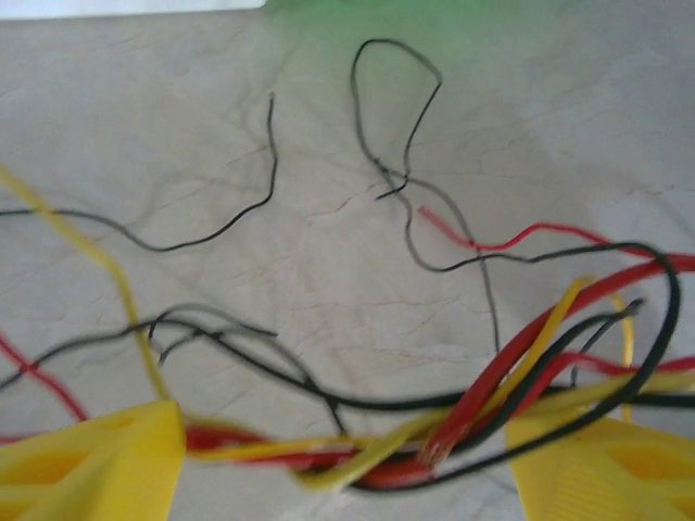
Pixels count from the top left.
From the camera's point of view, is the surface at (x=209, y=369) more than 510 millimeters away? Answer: no
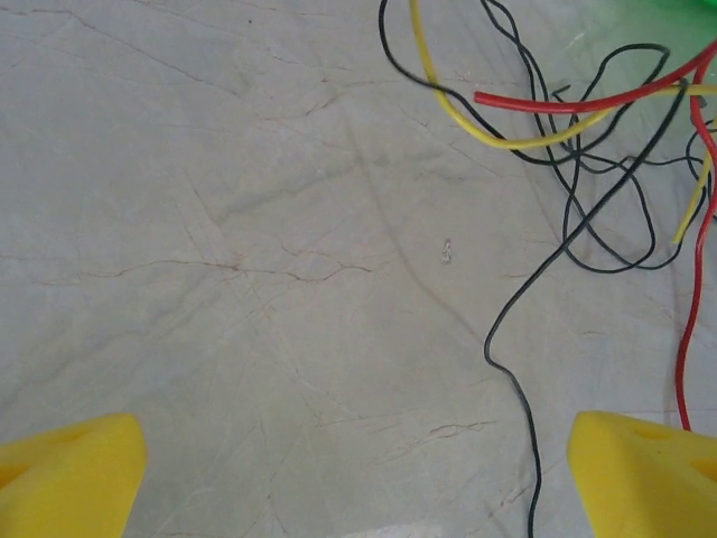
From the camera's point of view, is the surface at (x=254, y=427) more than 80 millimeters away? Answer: yes
